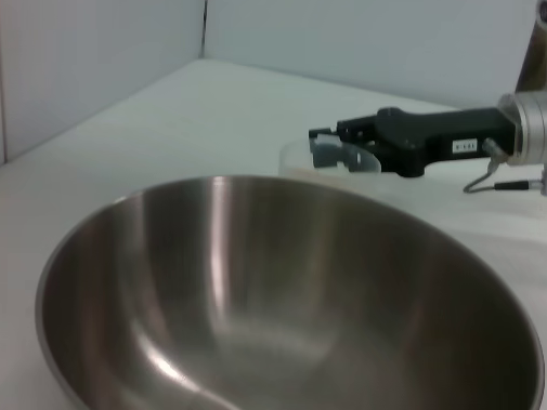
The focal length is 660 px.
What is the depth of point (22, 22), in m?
0.556
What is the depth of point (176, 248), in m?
0.390
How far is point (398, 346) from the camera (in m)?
0.373
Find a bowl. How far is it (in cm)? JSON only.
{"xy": [207, 293], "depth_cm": 40.2}
